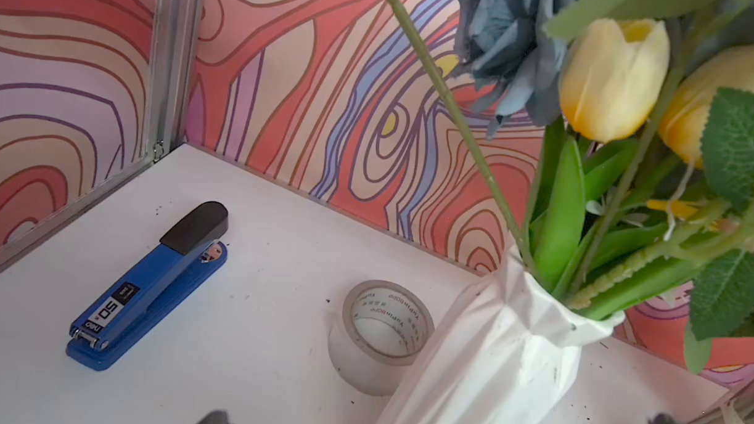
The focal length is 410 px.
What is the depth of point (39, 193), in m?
0.404
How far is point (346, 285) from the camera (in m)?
0.476
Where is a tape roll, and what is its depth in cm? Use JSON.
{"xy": [382, 329], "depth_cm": 44.9}
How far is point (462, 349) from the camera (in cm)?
22.8
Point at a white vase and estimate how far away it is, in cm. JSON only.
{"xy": [493, 370], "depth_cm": 21.5}
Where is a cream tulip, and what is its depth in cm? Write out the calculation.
Location: (616, 67)
Opposite edges: (568, 59), (658, 93)
Size in pixels = √((658 - 568)² + (93 - 59)²) = 96 px
Actual size ≈ 3.2 cm
Distance from the camera = focal length × actual size / size in pixels = 410 × 3.2 / 96 = 13.7 cm
